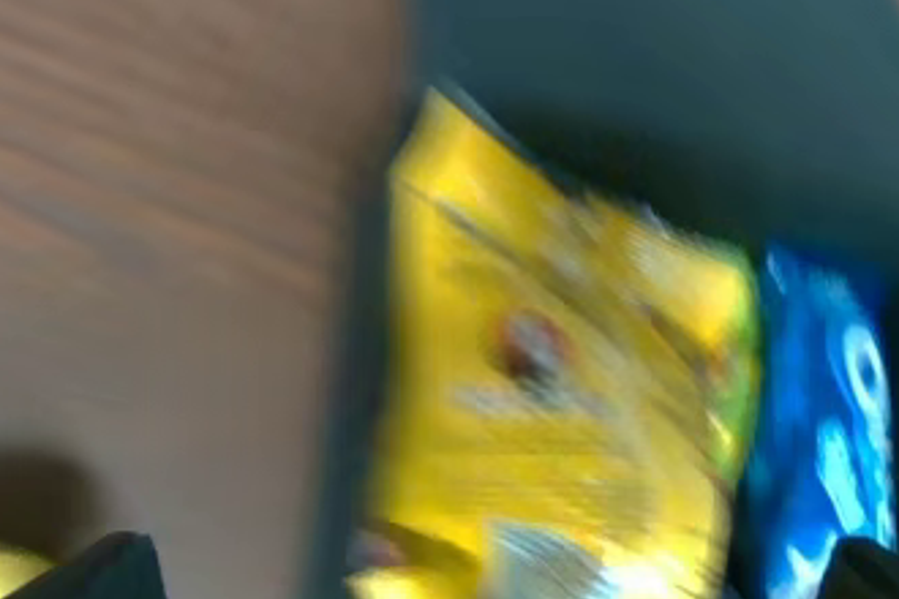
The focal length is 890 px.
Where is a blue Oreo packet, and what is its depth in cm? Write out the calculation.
Pixel: (818, 480)
Endpoints: (749, 462), (889, 478)
Span in the image = √((889 − 749)² + (478 − 462)²) = 141 px
Actual span ≈ 4.3 cm
Distance = focal length × actual span ÷ span in the image = 890 × 4.3 ÷ 141 = 27.1 cm
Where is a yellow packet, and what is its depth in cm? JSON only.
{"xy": [576, 368], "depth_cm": 21.1}
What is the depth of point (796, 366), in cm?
27.8
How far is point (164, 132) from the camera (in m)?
0.28
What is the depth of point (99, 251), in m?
0.26
